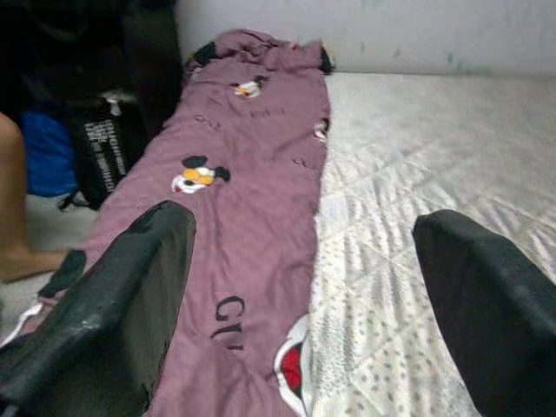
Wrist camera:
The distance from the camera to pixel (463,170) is 0.775 metres.
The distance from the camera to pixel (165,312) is 0.077 metres.
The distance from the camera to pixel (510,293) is 0.063 metres.
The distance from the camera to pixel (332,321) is 0.489 metres.
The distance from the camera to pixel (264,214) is 0.624 metres.
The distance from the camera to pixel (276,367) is 0.409 metres.
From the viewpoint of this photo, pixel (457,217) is 0.091 metres away.
